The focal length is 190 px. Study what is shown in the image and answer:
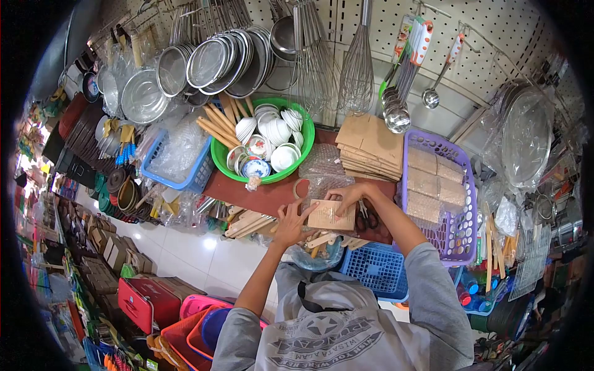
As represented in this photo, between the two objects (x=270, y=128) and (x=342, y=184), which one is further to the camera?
(x=342, y=184)

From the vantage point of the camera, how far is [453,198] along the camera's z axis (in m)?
0.52

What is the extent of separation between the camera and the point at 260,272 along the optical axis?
1.432 ft

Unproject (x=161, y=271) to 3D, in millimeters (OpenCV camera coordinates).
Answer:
(-1388, 818, 1320)

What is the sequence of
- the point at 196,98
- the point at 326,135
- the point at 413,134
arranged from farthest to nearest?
the point at 326,135 > the point at 413,134 > the point at 196,98

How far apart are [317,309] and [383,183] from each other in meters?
0.48

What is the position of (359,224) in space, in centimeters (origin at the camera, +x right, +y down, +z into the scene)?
(17.9, 12.3, 60.0)

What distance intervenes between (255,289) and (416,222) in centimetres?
52.0

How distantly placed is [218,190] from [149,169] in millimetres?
309

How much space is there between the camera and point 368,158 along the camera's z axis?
1.785ft

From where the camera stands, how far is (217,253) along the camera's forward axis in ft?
12.93

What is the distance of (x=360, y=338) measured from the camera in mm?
215

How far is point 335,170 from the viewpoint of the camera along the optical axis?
66.4 cm

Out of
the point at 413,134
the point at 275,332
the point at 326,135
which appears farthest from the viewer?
the point at 326,135

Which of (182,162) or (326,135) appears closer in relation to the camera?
(182,162)

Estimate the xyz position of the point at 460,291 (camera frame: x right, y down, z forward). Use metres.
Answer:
(0.670, 0.450, 0.512)

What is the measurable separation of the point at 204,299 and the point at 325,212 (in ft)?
3.55

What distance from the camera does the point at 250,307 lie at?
0.36 metres

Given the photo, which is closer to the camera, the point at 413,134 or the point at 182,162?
the point at 182,162

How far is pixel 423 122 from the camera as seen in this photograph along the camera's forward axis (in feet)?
1.95

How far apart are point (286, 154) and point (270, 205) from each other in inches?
7.20

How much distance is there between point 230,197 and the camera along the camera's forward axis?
650mm

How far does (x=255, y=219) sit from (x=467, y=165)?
1.03m
